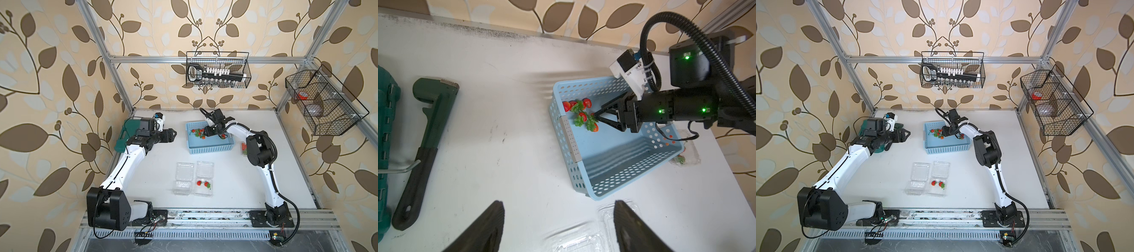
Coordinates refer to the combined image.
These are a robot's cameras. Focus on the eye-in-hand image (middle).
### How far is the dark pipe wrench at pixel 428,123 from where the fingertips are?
~267 mm

